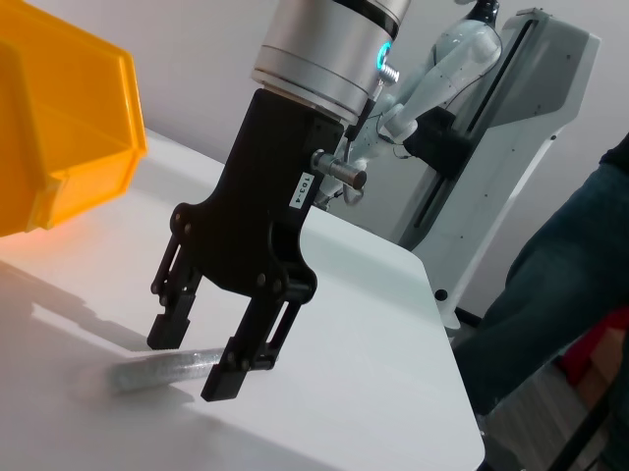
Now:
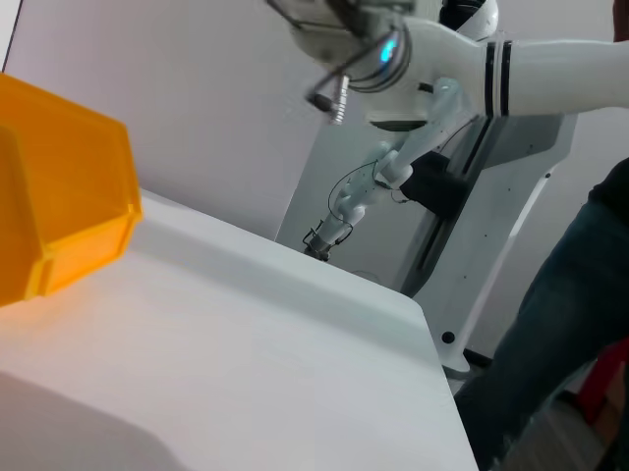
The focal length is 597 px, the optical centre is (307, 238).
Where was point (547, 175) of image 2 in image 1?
[553, 137]
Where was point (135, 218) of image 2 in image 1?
[139, 154]
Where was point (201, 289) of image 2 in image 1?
hidden
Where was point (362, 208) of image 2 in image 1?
[363, 162]
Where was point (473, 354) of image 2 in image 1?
[464, 313]
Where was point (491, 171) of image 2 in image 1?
[497, 130]
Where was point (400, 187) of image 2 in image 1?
[403, 142]
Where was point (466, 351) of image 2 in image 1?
[457, 310]
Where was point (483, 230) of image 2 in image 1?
[483, 190]
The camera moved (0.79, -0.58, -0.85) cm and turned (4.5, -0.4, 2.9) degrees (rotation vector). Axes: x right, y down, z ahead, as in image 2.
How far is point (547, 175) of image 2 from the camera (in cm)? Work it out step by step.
Match in image 1: (553, 137)
Lens distortion: small
Corrected for the turn = (553, 137) rotated by (-4.5, 0.4, -2.9) degrees = (551, 172)
Shift in x = 551 - 547 = 4 px, too small to triangulate
Depth by eye ≈ 190.2 cm
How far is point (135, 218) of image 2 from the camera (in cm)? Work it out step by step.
Match in image 1: (139, 154)
Lens distortion: small
Corrected for the turn = (139, 154) rotated by (-4.5, 0.4, -2.9) degrees = (142, 210)
Shift in y = 210 - 218 = -8 px, too small to triangulate
Depth by eye ≈ 45.3 cm
